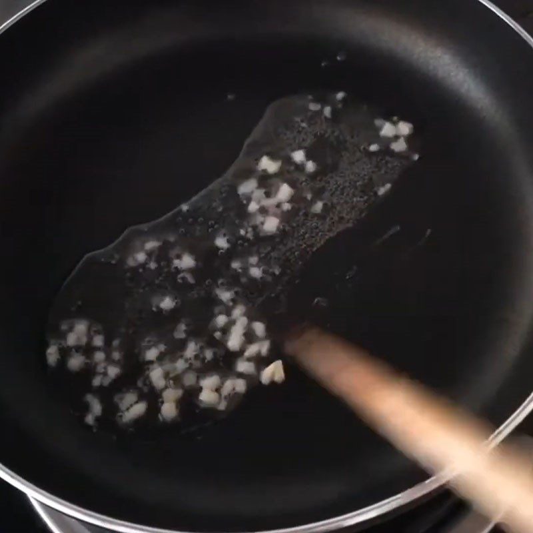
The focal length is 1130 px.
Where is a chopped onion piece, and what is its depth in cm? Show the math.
Location: (237, 334)
Opposite edges: (231, 351), (243, 316)
Apparent size = √((243 − 231)² + (351 − 316)²) = 37 px
True size ≈ 1.4 cm
Depth = focal length × true size ÷ apparent size = 1130 × 1.4 ÷ 37 = 42.8 cm
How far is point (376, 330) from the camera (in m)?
0.433
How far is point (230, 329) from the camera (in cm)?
43.5
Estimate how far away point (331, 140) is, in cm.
48.0
